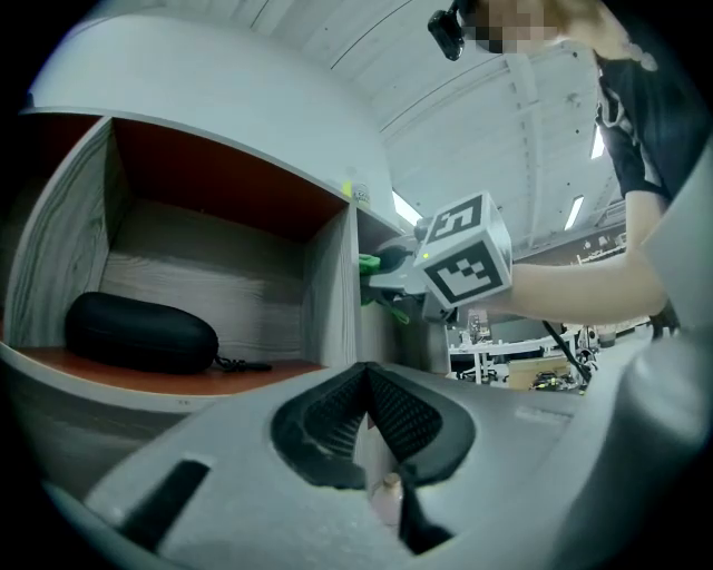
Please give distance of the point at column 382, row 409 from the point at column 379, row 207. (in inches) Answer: 21.9 inches
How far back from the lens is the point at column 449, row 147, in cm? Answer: 148.3 centimetres
